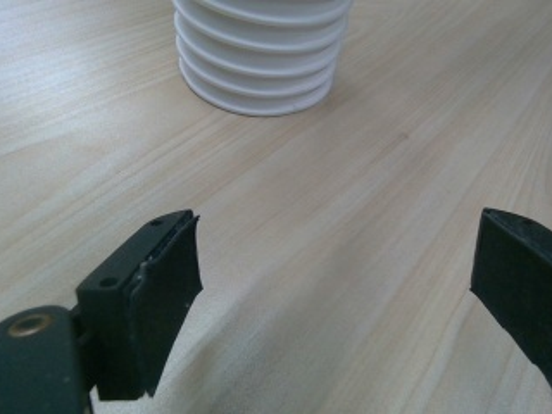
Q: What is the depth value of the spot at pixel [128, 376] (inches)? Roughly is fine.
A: In camera coordinates, the spot at pixel [128, 376] has a depth of 3 inches.
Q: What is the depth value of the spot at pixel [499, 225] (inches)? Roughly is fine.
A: In camera coordinates, the spot at pixel [499, 225] has a depth of 3 inches.
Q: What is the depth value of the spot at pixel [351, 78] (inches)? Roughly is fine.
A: In camera coordinates, the spot at pixel [351, 78] has a depth of 9 inches.
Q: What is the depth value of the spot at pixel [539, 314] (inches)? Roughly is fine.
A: In camera coordinates, the spot at pixel [539, 314] has a depth of 3 inches.
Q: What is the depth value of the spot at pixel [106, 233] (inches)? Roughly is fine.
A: In camera coordinates, the spot at pixel [106, 233] has a depth of 6 inches.
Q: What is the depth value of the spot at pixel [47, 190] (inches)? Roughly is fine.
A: In camera coordinates, the spot at pixel [47, 190] has a depth of 6 inches.
